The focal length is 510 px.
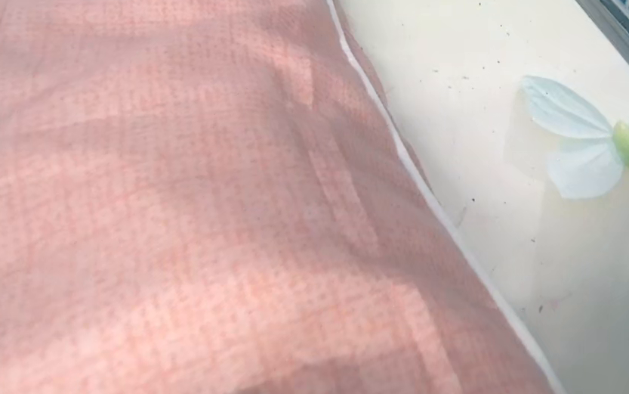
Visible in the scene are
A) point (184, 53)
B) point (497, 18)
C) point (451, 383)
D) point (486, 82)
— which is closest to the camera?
point (451, 383)

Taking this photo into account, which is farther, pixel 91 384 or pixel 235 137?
pixel 235 137

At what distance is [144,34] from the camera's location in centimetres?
17.8

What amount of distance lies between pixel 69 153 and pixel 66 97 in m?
0.02

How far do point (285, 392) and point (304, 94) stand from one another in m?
0.09

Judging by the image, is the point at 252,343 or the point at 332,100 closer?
the point at 252,343

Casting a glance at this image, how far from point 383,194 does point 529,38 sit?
21.3cm

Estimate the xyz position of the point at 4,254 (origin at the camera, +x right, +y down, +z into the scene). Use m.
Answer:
(-0.061, 0.010, 0.132)

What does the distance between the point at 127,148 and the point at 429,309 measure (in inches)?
3.30

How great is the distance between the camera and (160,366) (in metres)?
0.11

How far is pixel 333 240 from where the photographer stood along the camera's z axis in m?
0.13

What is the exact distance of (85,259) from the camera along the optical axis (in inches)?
5.03

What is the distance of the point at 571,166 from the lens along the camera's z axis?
9.37 inches

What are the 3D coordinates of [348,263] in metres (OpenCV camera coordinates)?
(0.009, 0.014, 0.123)

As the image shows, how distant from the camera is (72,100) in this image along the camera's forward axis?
0.16 meters

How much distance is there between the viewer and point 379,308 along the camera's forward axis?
4.61 inches

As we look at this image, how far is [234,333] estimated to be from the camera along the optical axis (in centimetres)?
11.5

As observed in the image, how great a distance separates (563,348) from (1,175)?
18.4 centimetres

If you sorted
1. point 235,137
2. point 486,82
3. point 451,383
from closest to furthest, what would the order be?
point 451,383 < point 235,137 < point 486,82

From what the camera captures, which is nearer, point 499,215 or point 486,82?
point 499,215

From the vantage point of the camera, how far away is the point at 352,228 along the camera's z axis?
0.13 metres

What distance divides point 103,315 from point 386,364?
0.187ft

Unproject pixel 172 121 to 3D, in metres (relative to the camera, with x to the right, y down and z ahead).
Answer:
(-0.035, -0.019, 0.151)
